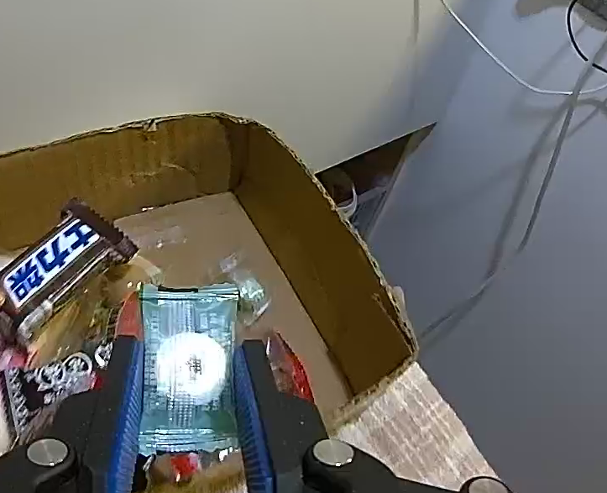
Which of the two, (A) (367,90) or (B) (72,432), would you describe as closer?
(B) (72,432)

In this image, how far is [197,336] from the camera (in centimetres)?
12.2

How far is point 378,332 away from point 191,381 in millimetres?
129

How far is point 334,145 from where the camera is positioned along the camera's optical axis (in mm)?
542

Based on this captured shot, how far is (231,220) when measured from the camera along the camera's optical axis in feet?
1.00

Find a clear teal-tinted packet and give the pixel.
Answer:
(187, 365)

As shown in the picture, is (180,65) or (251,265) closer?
(251,265)

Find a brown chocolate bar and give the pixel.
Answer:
(53,281)

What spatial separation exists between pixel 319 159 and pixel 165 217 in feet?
0.91

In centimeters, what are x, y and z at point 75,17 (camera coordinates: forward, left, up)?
(24.5, 12.1, 12.8)

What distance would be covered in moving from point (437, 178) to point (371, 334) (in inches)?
20.69

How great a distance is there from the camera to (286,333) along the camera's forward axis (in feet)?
0.89

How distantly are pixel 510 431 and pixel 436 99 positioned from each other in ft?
1.66

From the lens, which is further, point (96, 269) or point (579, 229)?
point (579, 229)

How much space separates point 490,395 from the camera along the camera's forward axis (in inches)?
29.66

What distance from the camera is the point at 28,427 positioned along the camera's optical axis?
0.554 feet

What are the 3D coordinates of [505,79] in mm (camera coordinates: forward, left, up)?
(575, -255, 194)

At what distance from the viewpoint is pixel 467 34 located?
55.8 cm

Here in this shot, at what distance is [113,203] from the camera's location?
0.907 ft
